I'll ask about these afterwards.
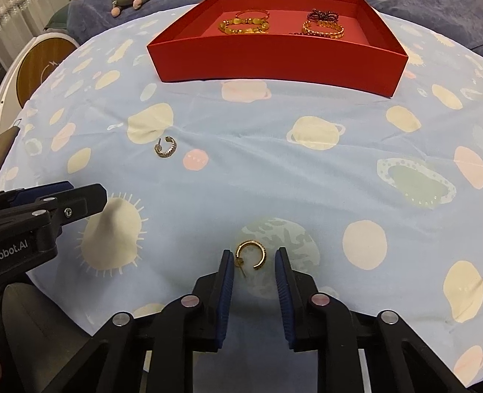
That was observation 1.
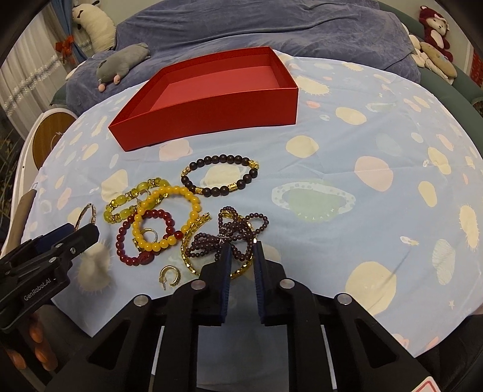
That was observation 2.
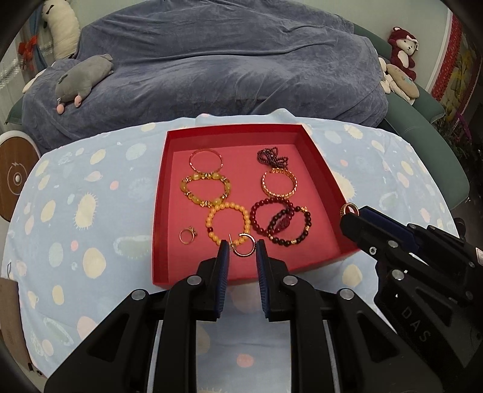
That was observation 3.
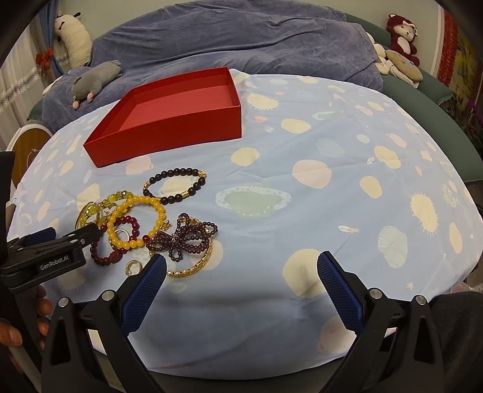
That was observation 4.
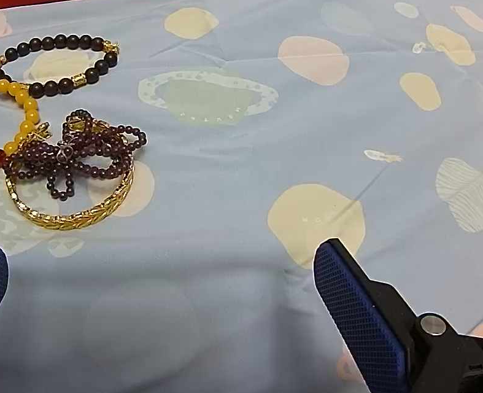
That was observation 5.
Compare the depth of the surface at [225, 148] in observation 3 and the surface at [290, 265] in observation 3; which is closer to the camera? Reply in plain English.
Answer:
The surface at [290, 265] in observation 3, it seems.
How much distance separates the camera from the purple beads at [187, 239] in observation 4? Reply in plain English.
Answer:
14.7 centimetres or so.
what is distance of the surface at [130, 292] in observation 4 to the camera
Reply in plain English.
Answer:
The camera is 6.9 centimetres from the surface at [130, 292] in observation 4.
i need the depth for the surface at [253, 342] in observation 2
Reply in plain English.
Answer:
I'd estimate 10.1 centimetres.
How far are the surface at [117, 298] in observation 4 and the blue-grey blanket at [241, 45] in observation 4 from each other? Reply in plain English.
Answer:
Somewhere around 135.0 centimetres.
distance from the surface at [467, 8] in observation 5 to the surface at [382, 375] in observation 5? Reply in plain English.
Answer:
The distance is about 41.1 centimetres.
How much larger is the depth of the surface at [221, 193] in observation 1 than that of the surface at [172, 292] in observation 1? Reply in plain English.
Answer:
by 2.5 centimetres
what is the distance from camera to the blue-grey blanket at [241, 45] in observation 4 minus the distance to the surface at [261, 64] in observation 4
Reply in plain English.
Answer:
Estimated 15.9 centimetres.
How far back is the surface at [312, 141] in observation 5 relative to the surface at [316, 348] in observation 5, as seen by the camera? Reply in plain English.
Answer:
I'd say 5.0 centimetres.
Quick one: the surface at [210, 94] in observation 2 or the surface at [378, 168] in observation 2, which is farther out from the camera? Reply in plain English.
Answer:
The surface at [210, 94] in observation 2.
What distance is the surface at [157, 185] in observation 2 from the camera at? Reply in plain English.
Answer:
Maybe 18.3 centimetres.
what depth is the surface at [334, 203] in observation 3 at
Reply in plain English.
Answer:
The surface at [334, 203] in observation 3 sits about 24.8 centimetres away.
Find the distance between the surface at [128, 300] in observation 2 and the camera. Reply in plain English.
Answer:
12.4 centimetres or so.
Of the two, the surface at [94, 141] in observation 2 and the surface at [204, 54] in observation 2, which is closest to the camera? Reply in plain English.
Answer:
the surface at [94, 141] in observation 2
